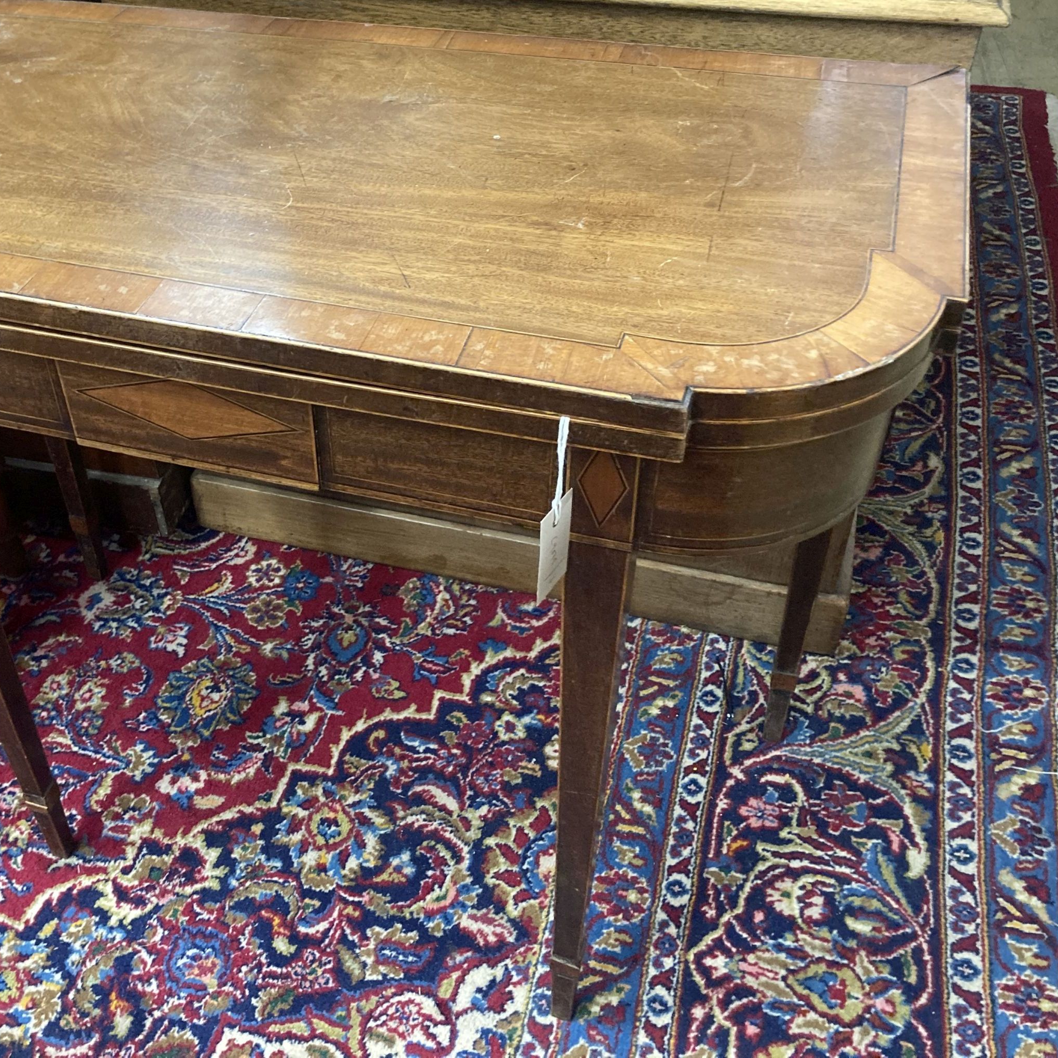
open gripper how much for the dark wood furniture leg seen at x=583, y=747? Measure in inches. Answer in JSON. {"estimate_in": 1.6}
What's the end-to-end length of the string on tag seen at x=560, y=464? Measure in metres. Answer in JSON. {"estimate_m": 0.088}
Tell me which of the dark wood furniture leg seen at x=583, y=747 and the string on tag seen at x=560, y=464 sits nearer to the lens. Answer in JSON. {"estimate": "string on tag"}
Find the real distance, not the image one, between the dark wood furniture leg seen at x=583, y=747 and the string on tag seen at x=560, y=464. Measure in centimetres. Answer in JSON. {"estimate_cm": 39.1}
